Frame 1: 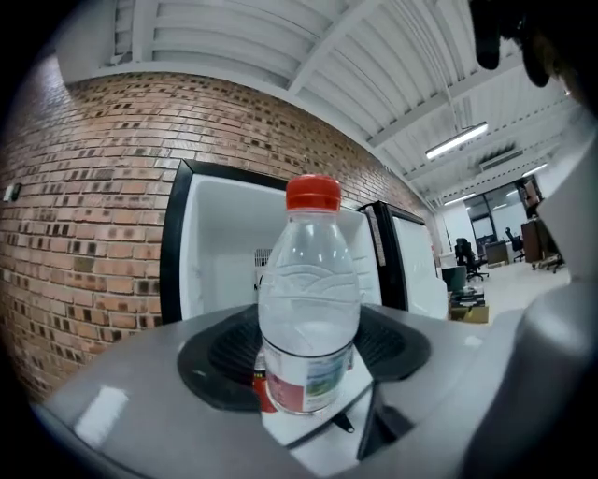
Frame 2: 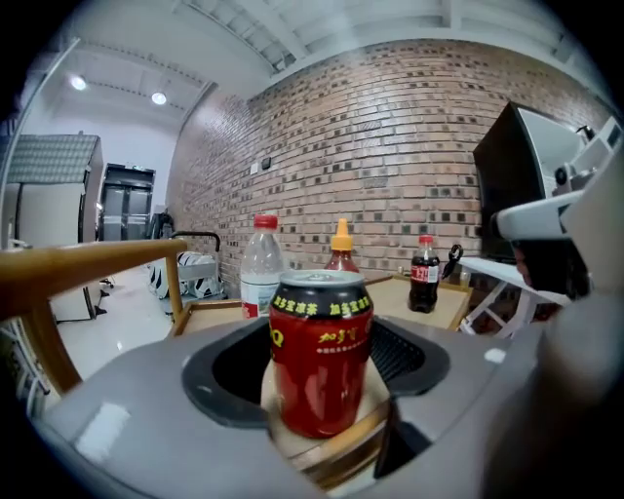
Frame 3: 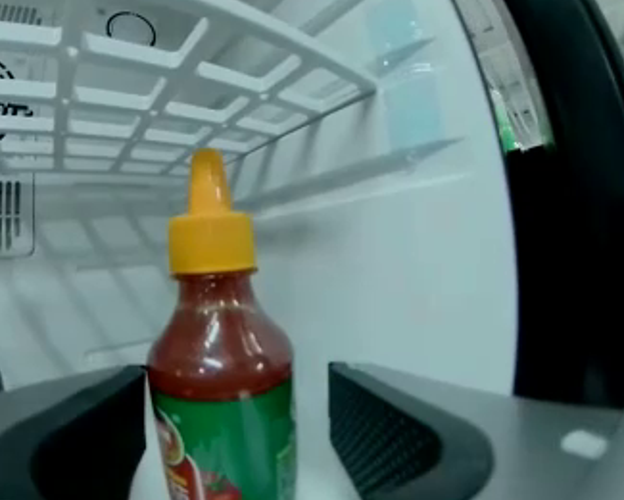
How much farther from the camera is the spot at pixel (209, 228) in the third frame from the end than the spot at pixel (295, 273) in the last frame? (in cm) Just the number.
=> 10.8
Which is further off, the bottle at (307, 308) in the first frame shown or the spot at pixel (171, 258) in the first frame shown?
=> spot at pixel (171, 258) in the first frame shown
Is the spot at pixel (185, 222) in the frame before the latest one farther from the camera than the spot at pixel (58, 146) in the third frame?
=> yes
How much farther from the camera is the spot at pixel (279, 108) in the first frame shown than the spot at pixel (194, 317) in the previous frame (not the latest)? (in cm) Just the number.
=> 67.4
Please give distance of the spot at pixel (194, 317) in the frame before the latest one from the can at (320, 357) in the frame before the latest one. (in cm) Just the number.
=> 25.3
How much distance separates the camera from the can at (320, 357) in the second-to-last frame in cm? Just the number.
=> 7.6
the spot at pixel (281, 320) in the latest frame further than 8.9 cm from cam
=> yes
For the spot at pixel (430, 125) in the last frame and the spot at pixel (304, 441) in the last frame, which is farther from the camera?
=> spot at pixel (304, 441) in the last frame
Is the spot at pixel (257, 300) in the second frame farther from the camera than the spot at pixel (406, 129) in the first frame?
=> no
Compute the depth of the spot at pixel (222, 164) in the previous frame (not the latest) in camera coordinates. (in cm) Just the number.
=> 145.0
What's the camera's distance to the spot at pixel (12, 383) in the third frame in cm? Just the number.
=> 11.1
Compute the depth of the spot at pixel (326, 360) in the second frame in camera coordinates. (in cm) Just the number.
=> 7.6
